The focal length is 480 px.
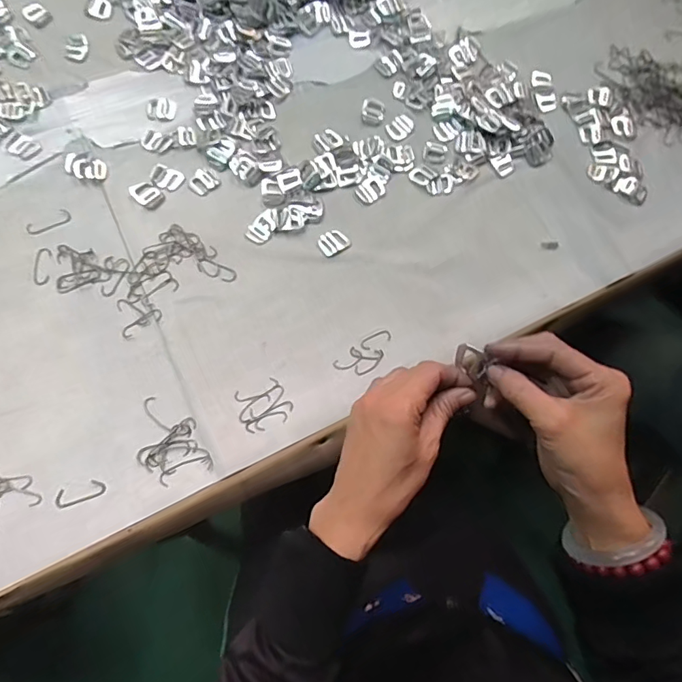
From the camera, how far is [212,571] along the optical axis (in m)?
1.122

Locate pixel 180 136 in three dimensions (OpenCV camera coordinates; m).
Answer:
(-0.188, -0.240, 0.561)

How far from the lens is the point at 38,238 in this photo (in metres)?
0.512

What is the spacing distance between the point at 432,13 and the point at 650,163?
34.1 cm

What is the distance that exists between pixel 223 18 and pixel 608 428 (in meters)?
0.639

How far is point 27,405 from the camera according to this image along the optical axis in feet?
1.497

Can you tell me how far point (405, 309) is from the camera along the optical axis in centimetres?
50.9

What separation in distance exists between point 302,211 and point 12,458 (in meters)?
0.373

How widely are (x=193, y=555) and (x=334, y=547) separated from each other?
975mm

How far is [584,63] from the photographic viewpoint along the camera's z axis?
2.052 feet

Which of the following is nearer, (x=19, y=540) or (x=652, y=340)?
(x=19, y=540)

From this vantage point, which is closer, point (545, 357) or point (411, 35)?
point (545, 357)

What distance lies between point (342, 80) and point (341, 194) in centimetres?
16.9

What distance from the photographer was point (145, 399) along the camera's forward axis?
0.465 m

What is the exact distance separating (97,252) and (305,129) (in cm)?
27.9

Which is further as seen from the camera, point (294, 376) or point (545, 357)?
point (294, 376)

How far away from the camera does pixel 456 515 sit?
1.598ft

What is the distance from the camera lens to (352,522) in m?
0.301

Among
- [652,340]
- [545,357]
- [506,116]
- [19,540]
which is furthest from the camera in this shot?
[652,340]

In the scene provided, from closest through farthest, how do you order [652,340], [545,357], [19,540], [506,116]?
[545,357] → [19,540] → [506,116] → [652,340]

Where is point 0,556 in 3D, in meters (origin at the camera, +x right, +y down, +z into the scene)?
(-0.294, 0.186, 0.413)

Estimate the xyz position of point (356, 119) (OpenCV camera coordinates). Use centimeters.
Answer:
(1.9, -27.0, 58.4)

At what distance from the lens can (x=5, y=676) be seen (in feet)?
3.377
